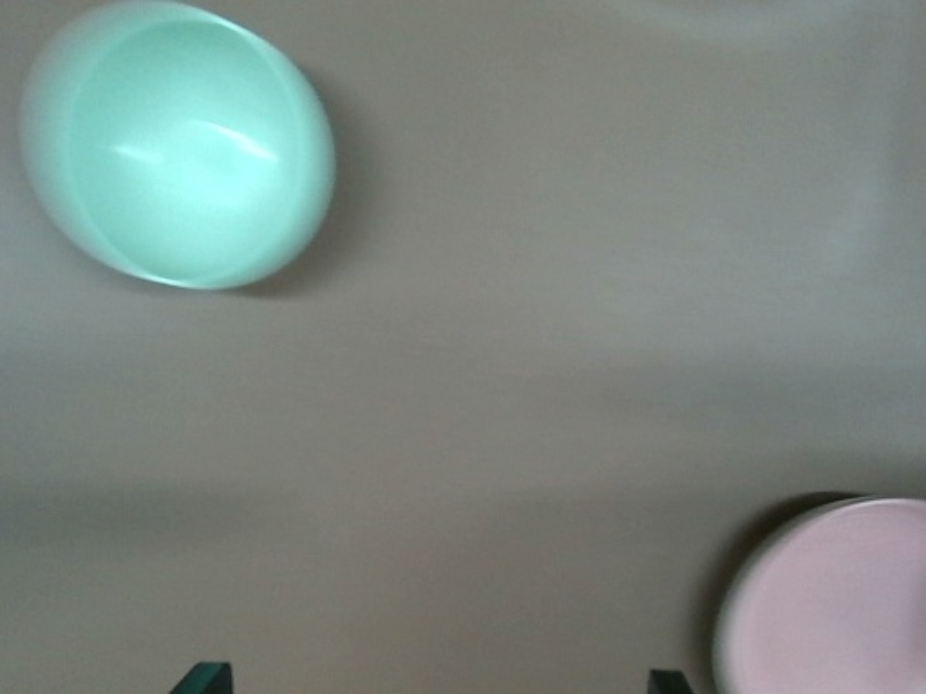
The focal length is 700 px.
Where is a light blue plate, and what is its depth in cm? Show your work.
Location: (179, 152)
Endpoints: (31, 74), (320, 218)
Apparent span = sqrt((320 - 31)^2 + (218 - 74)^2) = 323 px
Actual span: about 17.7 cm
Depth = focal length * actual span / apparent span = 700 * 17.7 / 323 = 38.4 cm
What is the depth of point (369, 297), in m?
0.426
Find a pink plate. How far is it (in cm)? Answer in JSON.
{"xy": [867, 633], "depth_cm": 49.5}
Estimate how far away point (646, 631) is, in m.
0.489
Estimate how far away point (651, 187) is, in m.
0.438
